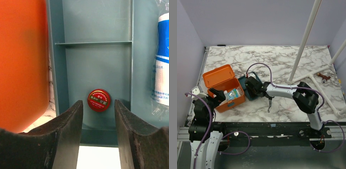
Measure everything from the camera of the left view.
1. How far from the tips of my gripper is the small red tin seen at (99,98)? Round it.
about 1 centimeter
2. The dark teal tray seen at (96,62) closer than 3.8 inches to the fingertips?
yes
